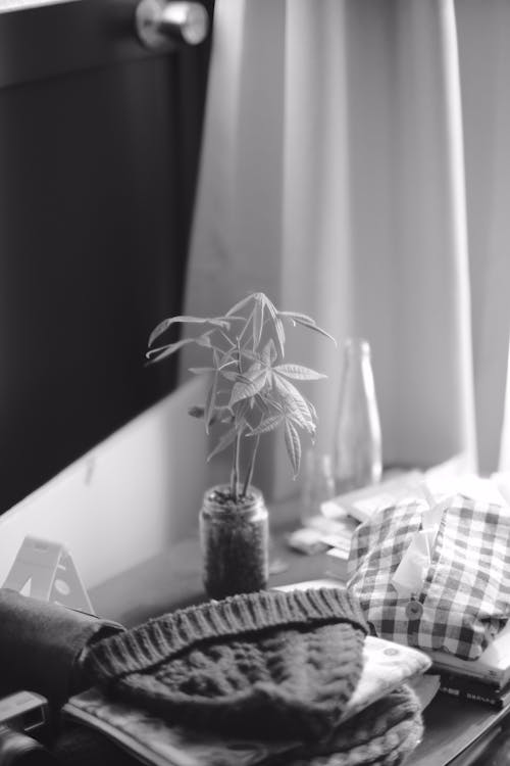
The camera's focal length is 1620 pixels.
camera depth of the folded cloth at <241, 664>:
1.44 meters
depth at point <46, 441>:
1.95 meters
the plant leaf at <186, 320> camera range:
1.70 meters
Euclidean distance the potted plant at <242, 427> to the folded cloth at <241, 664>:
0.34 meters
the plant stem at <235, 470> depth estimate:
1.77 meters
